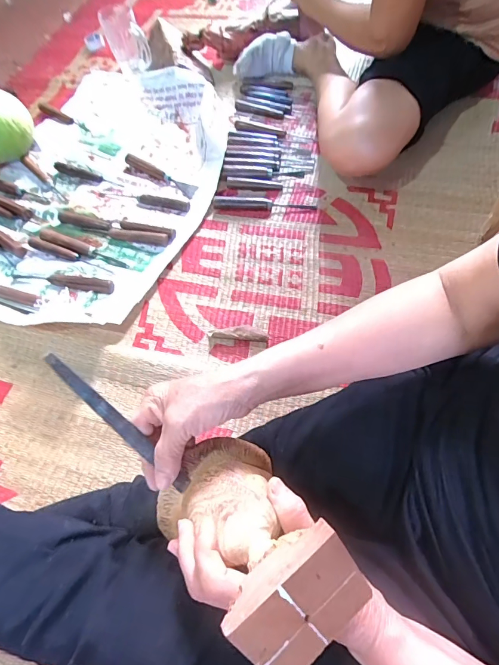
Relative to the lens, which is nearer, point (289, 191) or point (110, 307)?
point (110, 307)

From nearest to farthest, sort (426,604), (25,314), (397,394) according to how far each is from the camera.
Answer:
(426,604) → (397,394) → (25,314)

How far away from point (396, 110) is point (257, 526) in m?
0.63

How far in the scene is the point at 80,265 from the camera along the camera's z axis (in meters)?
0.66

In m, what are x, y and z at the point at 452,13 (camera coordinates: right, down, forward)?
(0.336, -0.528, 0.631)

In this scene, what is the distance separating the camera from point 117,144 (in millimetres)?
776

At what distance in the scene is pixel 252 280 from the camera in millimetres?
637

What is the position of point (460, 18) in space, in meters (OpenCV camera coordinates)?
(0.353, -0.526, 0.638)

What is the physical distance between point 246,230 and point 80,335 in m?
0.33

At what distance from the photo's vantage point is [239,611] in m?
0.21

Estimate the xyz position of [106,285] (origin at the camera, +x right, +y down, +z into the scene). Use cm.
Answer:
(-23.5, -7.7, 62.8)

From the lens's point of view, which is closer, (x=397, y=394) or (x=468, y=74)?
(x=397, y=394)

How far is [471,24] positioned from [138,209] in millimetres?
654

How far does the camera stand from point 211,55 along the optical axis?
86.1 centimetres

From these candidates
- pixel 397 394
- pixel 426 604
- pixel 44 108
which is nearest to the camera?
pixel 426 604

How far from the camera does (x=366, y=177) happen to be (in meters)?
0.68

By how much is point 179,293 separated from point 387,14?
57.2 centimetres

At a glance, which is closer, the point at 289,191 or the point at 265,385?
the point at 265,385

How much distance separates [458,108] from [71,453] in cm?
93.9

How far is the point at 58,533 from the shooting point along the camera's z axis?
0.37 m

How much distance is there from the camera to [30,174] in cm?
76.0

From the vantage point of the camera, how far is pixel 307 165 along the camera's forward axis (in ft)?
2.42

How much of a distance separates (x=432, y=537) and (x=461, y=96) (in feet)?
2.80
